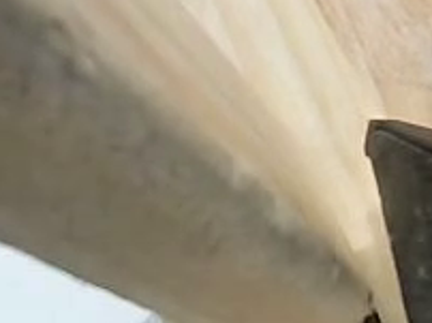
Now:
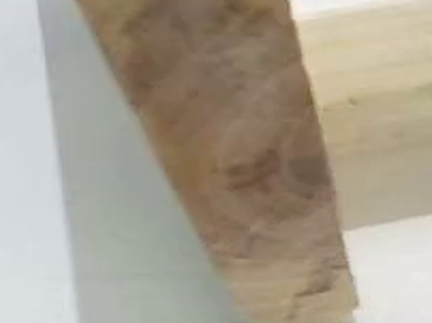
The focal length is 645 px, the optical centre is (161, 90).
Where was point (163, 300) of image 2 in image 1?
out of view
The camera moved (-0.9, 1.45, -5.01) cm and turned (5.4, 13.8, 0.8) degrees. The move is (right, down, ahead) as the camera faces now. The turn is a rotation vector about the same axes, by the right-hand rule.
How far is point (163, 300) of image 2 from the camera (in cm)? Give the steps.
Match in image 1: out of view, so can't triangulate
Depth by eye ≈ 15.2 cm
